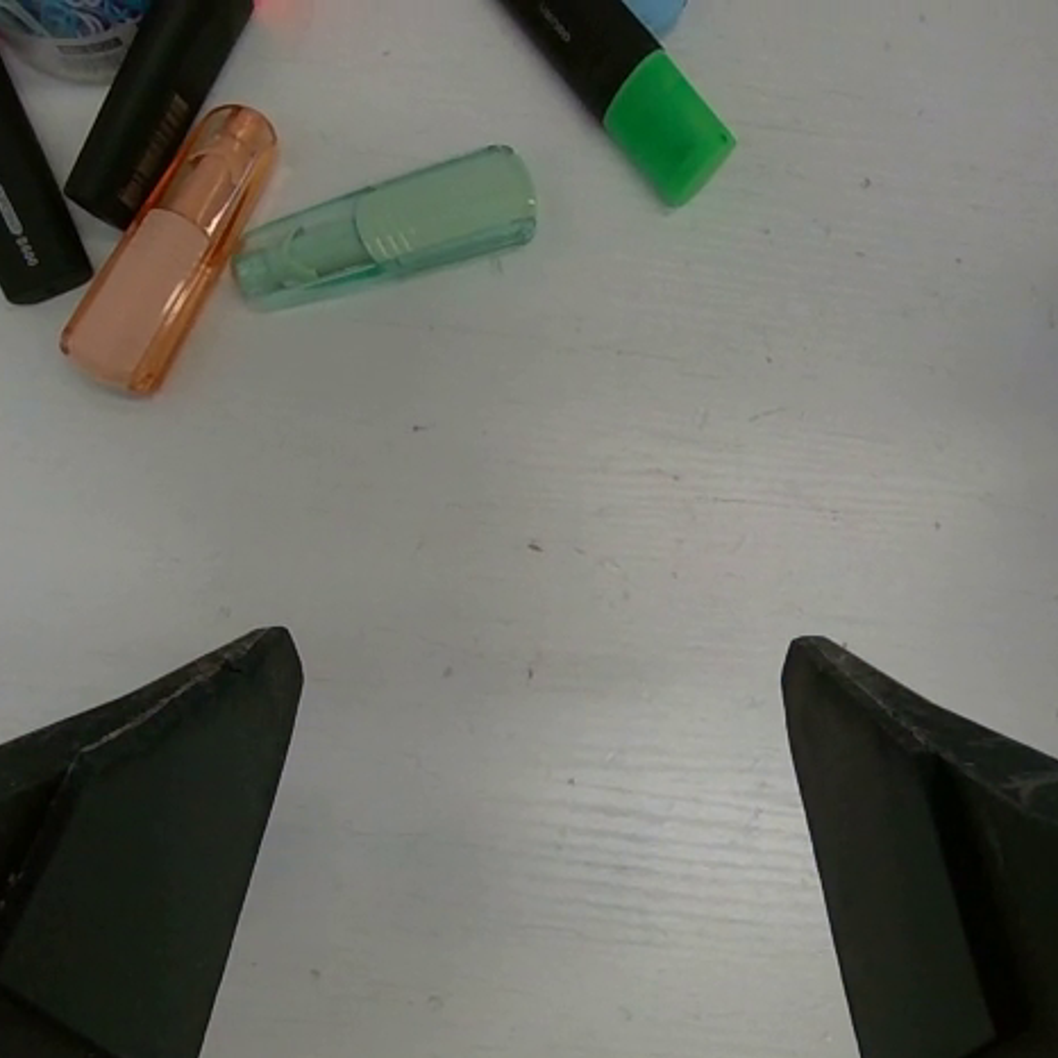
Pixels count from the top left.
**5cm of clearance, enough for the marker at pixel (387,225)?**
Yes.

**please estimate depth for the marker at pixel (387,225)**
24cm.

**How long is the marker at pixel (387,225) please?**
8cm.

